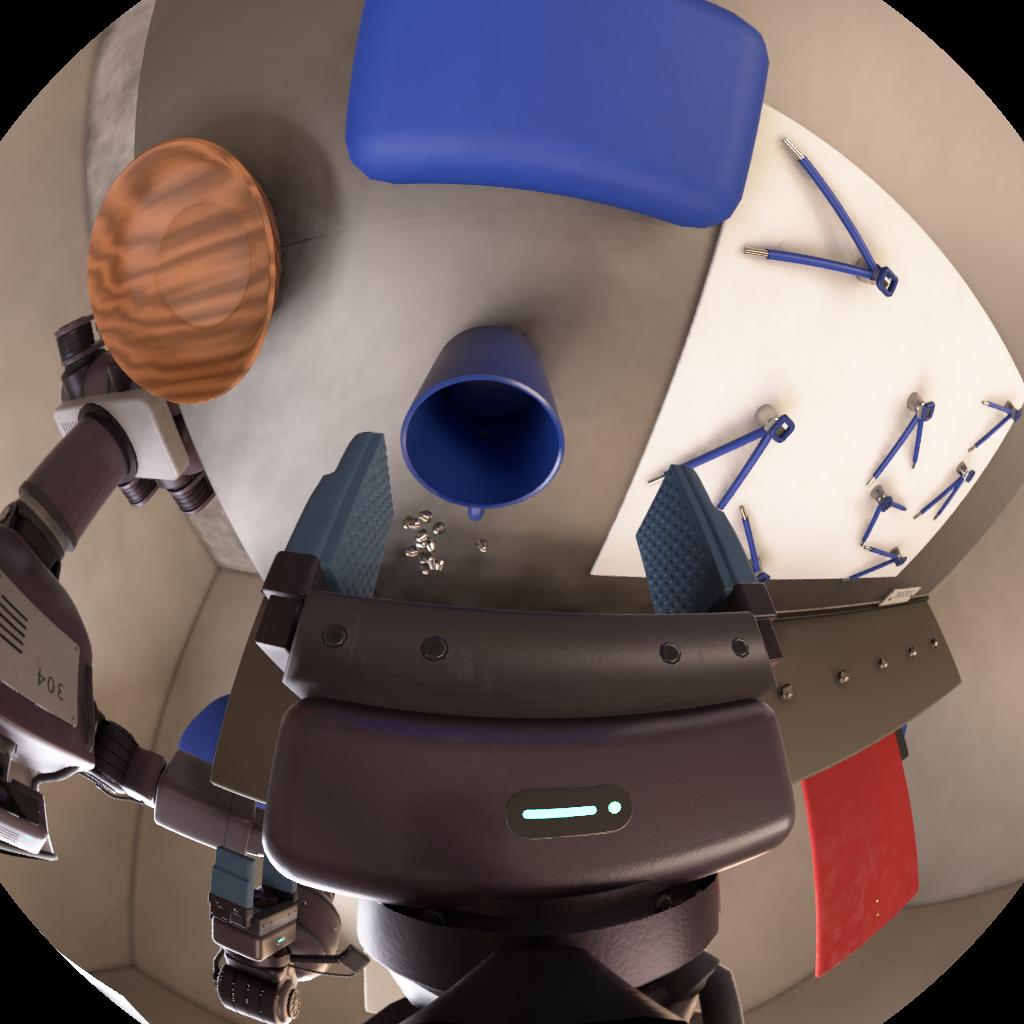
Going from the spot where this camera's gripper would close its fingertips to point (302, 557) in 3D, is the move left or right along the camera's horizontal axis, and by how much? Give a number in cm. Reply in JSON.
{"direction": "left", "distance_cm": 5.1}

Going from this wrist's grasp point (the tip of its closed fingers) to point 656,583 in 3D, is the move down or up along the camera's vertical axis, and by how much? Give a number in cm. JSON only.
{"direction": "down", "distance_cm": 3.3}

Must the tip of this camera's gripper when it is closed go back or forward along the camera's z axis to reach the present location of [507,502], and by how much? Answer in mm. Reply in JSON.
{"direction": "forward", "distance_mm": 96}

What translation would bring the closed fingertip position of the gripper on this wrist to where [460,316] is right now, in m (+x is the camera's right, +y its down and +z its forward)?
(-0.040, -0.125, 0.103)

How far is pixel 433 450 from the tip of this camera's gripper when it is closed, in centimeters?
12.2

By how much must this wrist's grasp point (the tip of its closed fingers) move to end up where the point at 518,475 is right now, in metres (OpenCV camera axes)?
(-0.001, -0.015, 0.107)

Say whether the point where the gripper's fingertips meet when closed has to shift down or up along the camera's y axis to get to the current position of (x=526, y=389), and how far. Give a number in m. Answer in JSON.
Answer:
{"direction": "up", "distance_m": 0.050}

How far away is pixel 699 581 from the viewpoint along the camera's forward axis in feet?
0.32

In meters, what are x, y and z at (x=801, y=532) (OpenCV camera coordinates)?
(0.368, 0.026, 0.387)

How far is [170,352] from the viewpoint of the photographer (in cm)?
20.6

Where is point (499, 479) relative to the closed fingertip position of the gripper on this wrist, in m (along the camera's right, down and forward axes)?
(-0.013, -0.013, 0.112)

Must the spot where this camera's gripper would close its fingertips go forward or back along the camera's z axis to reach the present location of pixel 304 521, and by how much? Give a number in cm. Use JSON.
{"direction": "back", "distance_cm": 4.8}

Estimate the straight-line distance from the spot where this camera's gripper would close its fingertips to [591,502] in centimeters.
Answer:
23.9

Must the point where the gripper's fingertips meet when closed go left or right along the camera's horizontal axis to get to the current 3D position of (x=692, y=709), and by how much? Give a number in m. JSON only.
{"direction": "right", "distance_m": 0.029}

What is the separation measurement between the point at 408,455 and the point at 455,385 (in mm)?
90

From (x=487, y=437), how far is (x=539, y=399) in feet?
0.34

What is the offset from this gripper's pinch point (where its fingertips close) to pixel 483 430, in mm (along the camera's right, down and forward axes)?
(-26, -53, 147)

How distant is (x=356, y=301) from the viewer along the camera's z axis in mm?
221

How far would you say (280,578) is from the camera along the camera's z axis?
2.76 inches

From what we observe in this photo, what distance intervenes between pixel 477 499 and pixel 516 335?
110 millimetres
